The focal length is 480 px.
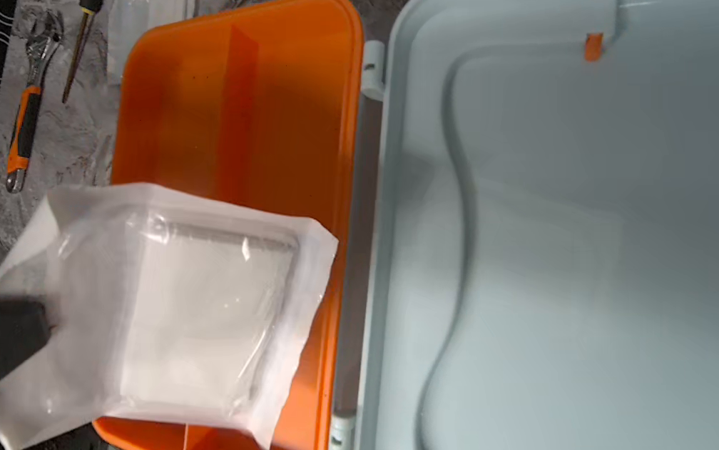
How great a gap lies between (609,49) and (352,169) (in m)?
0.114

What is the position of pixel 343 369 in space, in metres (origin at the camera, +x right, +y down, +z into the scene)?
(-0.008, 0.058, 0.206)

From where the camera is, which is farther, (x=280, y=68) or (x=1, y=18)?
(x=1, y=18)

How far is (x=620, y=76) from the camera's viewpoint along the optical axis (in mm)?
204

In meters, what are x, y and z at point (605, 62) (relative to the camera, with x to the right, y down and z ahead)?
(0.099, -0.062, 0.206)

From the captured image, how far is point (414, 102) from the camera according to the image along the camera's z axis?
8.56 inches

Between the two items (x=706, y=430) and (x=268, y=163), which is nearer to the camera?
(x=706, y=430)

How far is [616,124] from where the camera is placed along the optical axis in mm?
203

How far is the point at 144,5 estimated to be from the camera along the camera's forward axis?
464 mm

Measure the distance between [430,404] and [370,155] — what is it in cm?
10.4

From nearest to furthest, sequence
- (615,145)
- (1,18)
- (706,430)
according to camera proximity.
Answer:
(706,430)
(615,145)
(1,18)

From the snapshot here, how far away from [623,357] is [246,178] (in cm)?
19.1

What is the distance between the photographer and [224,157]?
252mm

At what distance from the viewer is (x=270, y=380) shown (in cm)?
18.7

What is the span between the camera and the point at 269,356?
0.607 feet

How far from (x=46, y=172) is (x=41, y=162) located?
1.8 cm

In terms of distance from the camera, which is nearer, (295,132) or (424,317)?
(424,317)

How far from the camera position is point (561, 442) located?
19.5cm

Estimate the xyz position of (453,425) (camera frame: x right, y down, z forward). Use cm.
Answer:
(3.9, 7.9, 20.6)

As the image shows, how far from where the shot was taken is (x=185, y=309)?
0.562ft

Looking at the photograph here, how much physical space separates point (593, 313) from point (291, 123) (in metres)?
0.161

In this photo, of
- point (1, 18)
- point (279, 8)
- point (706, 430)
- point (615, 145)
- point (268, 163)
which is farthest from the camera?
point (1, 18)

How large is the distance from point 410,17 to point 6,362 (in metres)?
0.195
